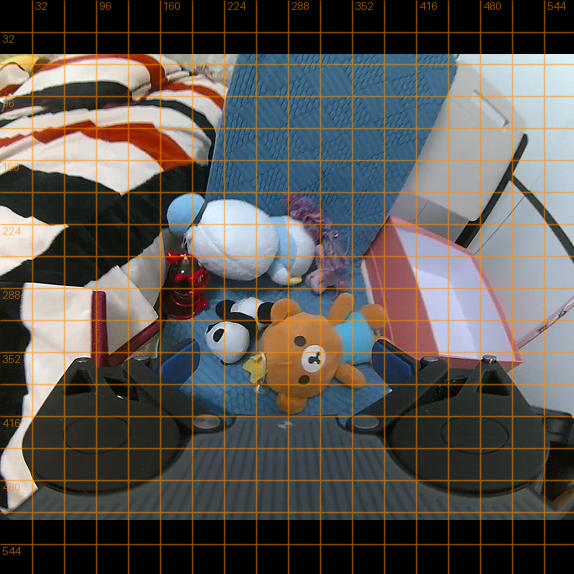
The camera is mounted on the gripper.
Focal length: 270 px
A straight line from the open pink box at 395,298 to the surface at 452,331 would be 0.243 meters long.
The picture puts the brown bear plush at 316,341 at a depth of 0.347 meters.
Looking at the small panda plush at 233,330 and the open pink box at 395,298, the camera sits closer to the small panda plush.
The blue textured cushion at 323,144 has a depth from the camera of 0.411 meters.
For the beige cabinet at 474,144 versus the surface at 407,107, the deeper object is the beige cabinet at 474,144.
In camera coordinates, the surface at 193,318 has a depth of 0.404 meters.
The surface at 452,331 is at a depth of 0.573 meters.
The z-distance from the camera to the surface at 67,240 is 0.205 meters.
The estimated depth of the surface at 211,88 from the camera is 0.638 meters.
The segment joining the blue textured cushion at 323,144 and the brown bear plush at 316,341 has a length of 0.324 meters.
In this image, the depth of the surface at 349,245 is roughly 0.568 meters.
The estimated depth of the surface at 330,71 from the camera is 0.315 meters.
